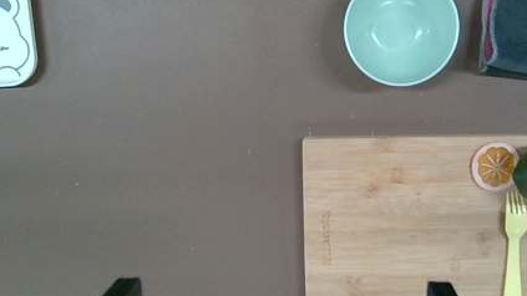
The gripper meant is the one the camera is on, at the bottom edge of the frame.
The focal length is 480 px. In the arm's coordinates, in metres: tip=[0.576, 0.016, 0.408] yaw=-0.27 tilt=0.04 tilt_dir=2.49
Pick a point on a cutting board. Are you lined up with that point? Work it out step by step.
Cutting board: at (399, 218)
Where the gripper would land: (320, 132)
Offset right in the image ≈ 0.092 m
Offset up in the image ≈ -0.102 m
Image right, in the arm's axes = (cos(yaw), sin(yaw)) = (cos(-0.27), sin(-0.27)) = (0.964, -0.267)
Image up, in the arm's axes = (-sin(yaw), cos(yaw)) = (0.267, 0.964)
Move = offset right * image right + offset up * image up = 0.092 * (0.964, -0.267) + (-0.102) * (0.267, 0.964) = (0.061, -0.123) m
Target = tip + move = (0.576, 0.016) + (0.061, -0.123) = (0.637, -0.107) m
Distance to move = sqrt(0.061^2 + (-0.123)^2) = 0.137 m
Lined up (within 0.02 m)? 0.137 >= 0.02, so no
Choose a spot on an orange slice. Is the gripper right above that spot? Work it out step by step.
Orange slice: at (493, 164)
Where the gripper would land: (320, 132)
Offset right in the image ≈ 0.199 m
Offset up in the image ≈ -0.038 m
Image right, in the arm's axes = (cos(yaw), sin(yaw)) = (cos(-0.27), sin(-0.27)) = (0.964, -0.267)
Image up, in the arm's axes = (-sin(yaw), cos(yaw)) = (0.267, 0.964)
Move = offset right * image right + offset up * image up = 0.199 * (0.964, -0.267) + (-0.038) * (0.267, 0.964) = (0.182, -0.090) m
Target = tip + move = (0.576, 0.016) + (0.182, -0.090) = (0.758, -0.074) m
Distance to move = sqrt(0.182^2 + (-0.090)^2) = 0.203 m
Lined up (within 0.02 m)? 0.203 >= 0.02, so no
